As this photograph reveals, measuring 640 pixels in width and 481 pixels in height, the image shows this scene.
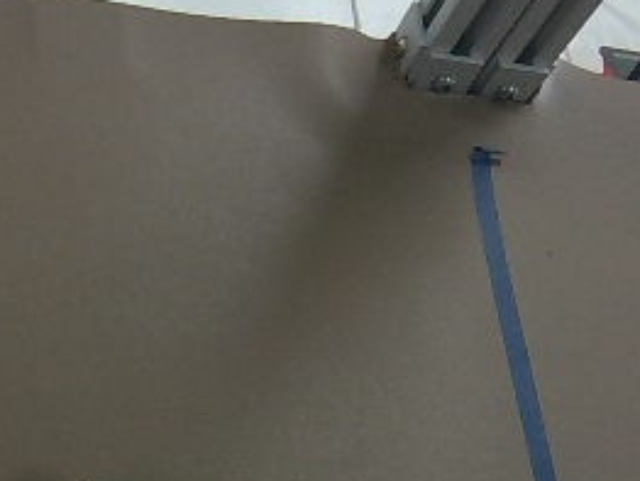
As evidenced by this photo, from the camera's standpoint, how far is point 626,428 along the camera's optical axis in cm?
47.5

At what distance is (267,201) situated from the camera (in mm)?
473

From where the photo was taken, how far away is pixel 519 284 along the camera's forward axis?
0.50m

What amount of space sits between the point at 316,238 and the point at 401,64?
0.345ft

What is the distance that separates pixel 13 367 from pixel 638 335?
0.886 feet

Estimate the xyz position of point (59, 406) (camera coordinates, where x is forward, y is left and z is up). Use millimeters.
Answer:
(391, 91, -58)

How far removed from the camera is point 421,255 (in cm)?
48.6

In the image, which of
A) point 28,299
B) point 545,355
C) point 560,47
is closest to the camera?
point 28,299

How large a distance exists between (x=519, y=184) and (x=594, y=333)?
0.254 feet

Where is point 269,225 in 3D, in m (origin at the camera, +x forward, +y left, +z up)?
(0.467, 0.021, 0.006)

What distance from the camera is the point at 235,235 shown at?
45.8 cm

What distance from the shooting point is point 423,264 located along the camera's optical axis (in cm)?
48.4

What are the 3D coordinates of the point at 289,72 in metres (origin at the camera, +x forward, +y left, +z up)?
(0.516, 0.014, 0.074)

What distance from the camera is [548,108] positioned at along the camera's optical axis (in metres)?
0.56

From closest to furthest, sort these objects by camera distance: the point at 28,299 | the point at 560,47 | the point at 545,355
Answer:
1. the point at 28,299
2. the point at 545,355
3. the point at 560,47

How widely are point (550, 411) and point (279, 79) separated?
0.605 feet

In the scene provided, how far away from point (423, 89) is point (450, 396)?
0.510 feet

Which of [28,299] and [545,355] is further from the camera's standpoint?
[545,355]

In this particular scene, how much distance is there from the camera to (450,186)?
51.3cm

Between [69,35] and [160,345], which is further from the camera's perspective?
[69,35]

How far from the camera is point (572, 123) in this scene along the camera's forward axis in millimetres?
565

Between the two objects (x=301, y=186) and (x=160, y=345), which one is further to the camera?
(x=301, y=186)

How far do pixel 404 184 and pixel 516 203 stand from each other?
55 millimetres
